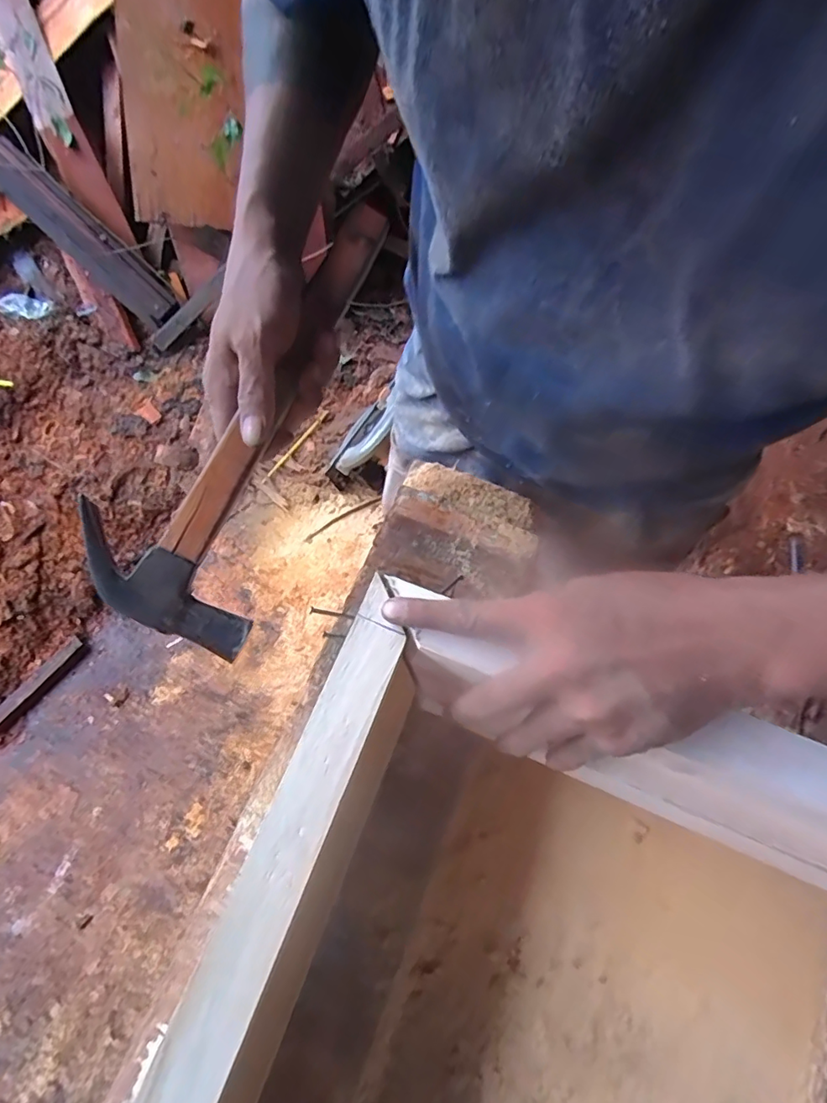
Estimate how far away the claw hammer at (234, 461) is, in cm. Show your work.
Edges: (362, 201), (208, 651)
Physical size across the line of sight ≈ 30.0 cm
Size in the image = √((362 − 208)² + (651 − 201)²) = 476 px
Focal length ≈ 530 px
Distance = focal length × physical size / size in the image = 530 × 30.0 / 476 = 33.4 cm
